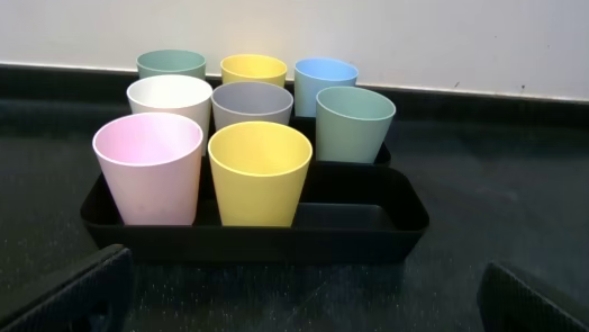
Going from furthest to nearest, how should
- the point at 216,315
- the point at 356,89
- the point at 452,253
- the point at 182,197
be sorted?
the point at 356,89 → the point at 452,253 → the point at 182,197 → the point at 216,315

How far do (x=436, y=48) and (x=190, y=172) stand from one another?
0.379 meters

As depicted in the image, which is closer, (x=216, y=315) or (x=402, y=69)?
(x=216, y=315)

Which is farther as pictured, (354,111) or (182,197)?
(354,111)

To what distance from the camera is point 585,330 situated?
0.065m

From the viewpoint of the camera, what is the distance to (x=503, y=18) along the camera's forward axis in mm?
468

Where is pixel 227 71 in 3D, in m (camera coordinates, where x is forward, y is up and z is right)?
(0.381, 0.099, -0.070)

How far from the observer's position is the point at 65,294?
2.84 inches

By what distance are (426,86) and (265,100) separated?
26.4 centimetres

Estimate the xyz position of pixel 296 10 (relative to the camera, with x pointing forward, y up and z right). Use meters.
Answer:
(0.441, 0.189, 0.002)

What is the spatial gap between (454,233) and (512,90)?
0.301 m

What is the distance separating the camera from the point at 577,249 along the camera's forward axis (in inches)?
13.37

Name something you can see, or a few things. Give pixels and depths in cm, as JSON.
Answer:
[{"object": "plain white wall", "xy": [443, 16], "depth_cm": 46.0}]

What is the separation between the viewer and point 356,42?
1.537ft

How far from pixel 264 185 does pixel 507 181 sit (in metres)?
0.325

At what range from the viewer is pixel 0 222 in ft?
0.964

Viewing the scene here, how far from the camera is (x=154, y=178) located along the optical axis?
239 mm

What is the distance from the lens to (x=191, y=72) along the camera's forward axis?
38.3 cm
